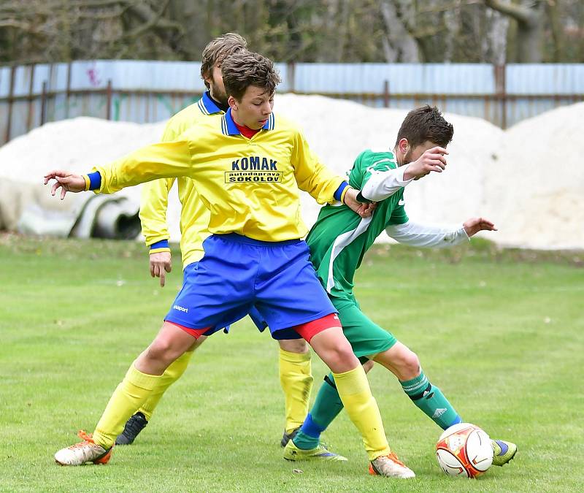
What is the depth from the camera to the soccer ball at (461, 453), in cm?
1090.6
